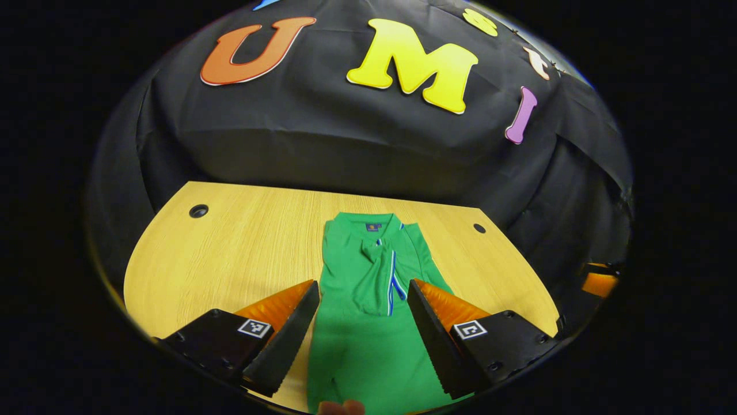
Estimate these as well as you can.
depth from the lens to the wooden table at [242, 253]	26.6 cm
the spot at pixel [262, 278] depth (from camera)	23.9 cm
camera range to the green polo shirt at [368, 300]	25.1 cm
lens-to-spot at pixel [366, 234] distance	38.3 cm
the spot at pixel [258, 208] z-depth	37.8 cm
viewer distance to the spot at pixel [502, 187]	61.7 cm
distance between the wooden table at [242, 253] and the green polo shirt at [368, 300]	23.7 cm
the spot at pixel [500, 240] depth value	48.3 cm
